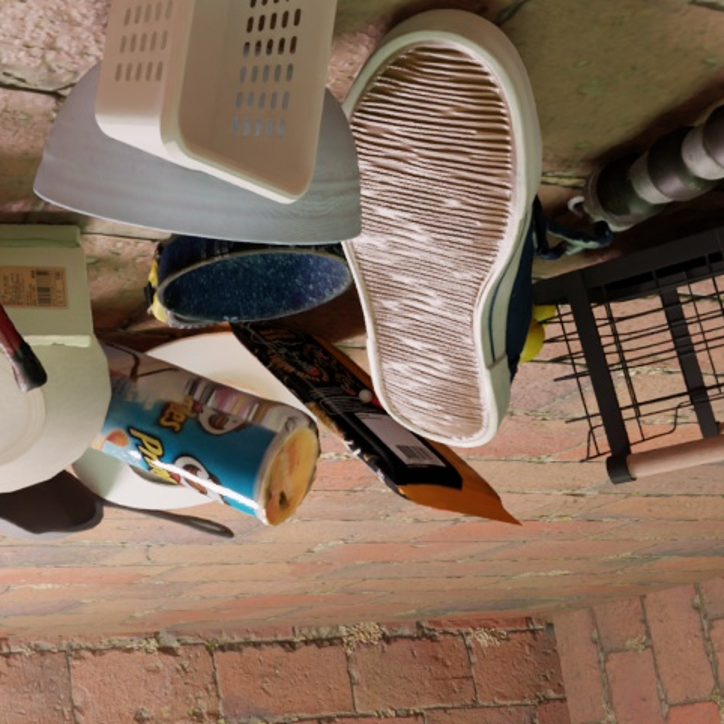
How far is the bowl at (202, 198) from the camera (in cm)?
61.4
